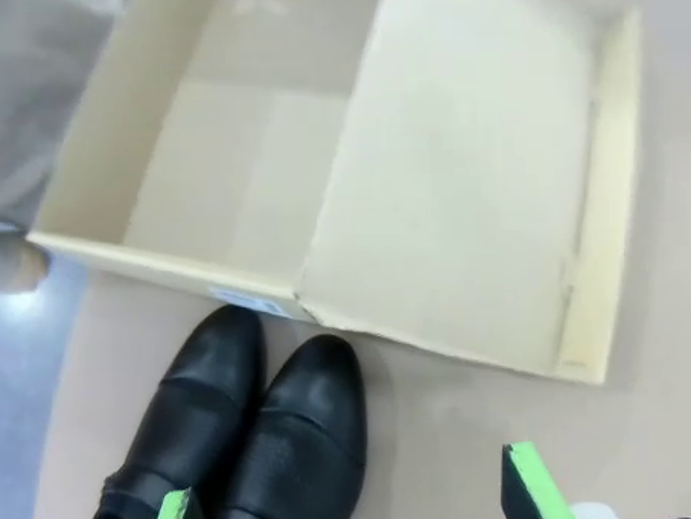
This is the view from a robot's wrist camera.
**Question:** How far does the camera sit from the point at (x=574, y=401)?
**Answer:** Approx. 39.0 centimeters.

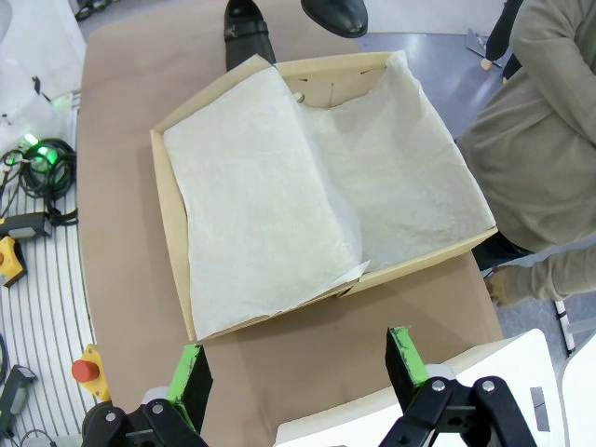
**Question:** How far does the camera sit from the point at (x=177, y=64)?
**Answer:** Approx. 60.0 centimeters.

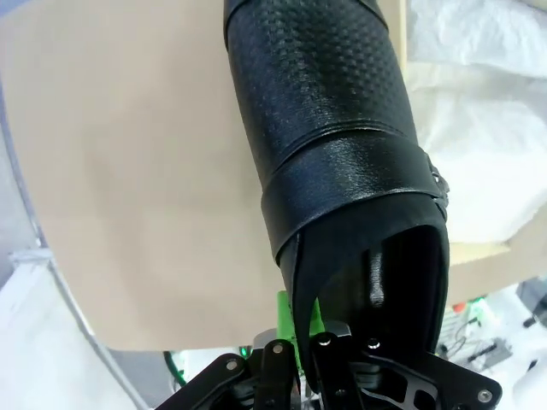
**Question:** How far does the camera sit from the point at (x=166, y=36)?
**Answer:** Approx. 29.3 centimeters.

